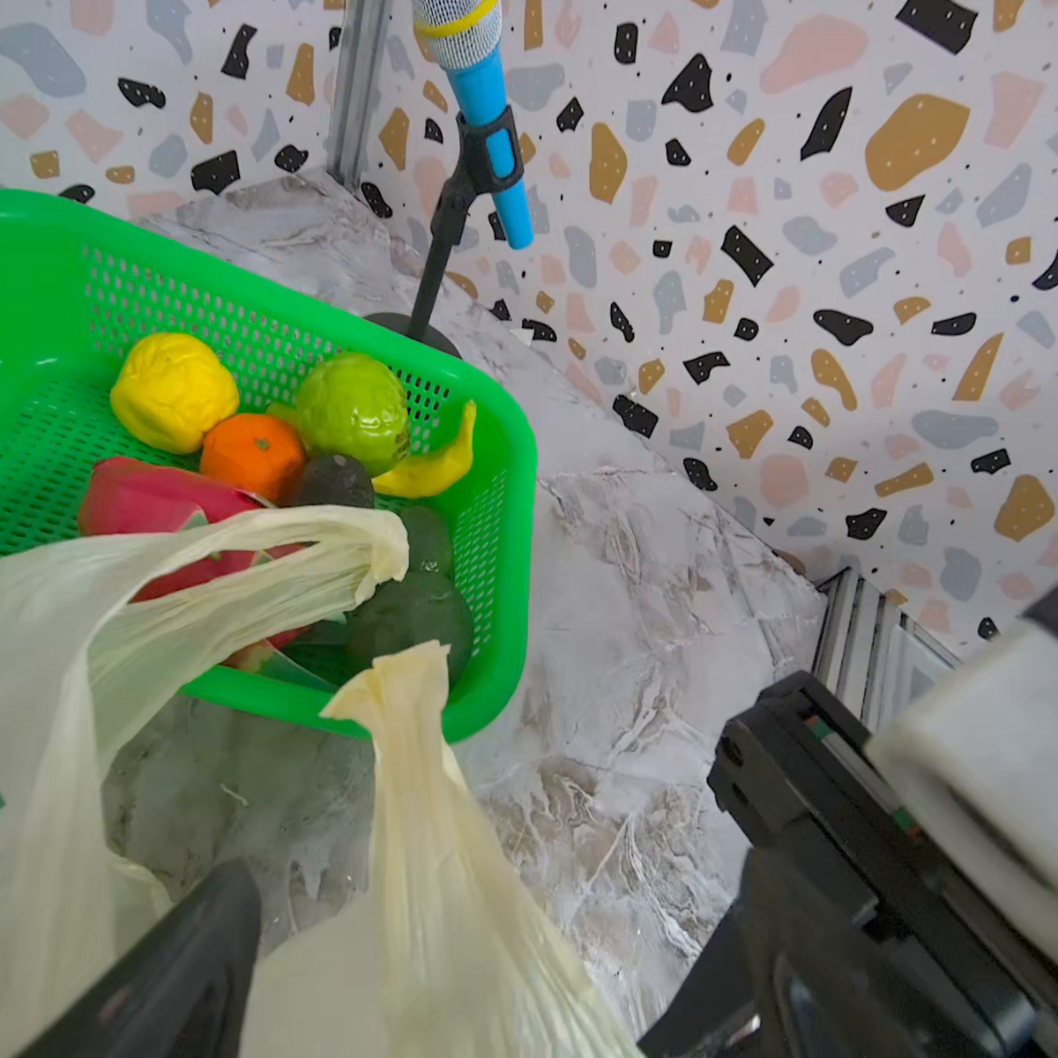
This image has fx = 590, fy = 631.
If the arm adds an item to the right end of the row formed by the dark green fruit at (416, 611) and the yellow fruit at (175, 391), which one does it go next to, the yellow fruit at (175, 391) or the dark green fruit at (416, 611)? The dark green fruit
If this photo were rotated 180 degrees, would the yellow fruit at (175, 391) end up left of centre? No
